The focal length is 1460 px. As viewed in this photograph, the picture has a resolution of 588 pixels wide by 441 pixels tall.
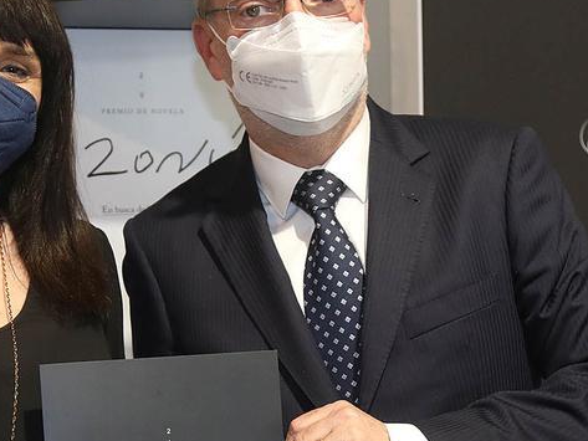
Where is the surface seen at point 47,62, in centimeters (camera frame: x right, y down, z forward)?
(-34, -22, 204)

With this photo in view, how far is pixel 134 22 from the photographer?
3.26 meters

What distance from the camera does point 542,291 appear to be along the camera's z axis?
6.22 feet

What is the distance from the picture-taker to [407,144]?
2.01 metres

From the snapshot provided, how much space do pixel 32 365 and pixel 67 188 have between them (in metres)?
0.29

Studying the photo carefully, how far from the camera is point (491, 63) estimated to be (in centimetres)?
321

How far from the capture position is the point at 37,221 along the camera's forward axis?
2076 mm

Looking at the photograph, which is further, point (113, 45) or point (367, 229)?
point (113, 45)

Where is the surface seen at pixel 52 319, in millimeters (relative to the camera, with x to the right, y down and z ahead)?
(-329, 136, 1995)

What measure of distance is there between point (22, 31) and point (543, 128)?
5.07 ft

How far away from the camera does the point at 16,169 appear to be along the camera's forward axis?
211 centimetres

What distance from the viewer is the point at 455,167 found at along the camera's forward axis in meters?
1.98

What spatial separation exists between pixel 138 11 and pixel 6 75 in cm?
117

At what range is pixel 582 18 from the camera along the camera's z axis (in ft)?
10.5

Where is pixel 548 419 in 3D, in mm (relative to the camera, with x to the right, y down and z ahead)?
(315, 246, 1793)

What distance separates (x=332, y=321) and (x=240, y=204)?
237 mm

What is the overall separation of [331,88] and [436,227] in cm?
23

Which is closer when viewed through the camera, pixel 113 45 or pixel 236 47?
pixel 236 47

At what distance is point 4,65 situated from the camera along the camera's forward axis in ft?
6.46

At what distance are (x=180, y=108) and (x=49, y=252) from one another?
1.43 meters

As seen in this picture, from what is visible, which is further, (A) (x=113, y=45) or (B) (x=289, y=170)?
(A) (x=113, y=45)
